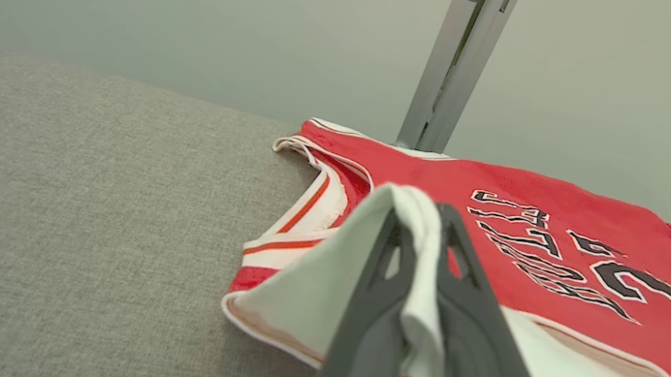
If I'm looking through this camera, how far away is the point at 113,215?
1. 37.3 cm
2. 24.9 cm

2

If I'm looking through this camera, how far away is the point at 154,8?
1. 63.7 cm
2. 31.0 cm
3. 130.8 cm
4. 15.1 cm

1

If I'm looking through this camera, how far away is the point at 269,165?
1. 69.0 cm
2. 32.4 cm

2

If I'm looking through this camera, how far away is the point at 232,198?
1. 45.0 cm
2. 28.4 cm
3. 71.2 cm

2

If I'm looking through this camera, how far away is the point at 230,374?
1. 104.3 cm
2. 59.5 cm
3. 19.4 cm
4. 34.0 cm

3

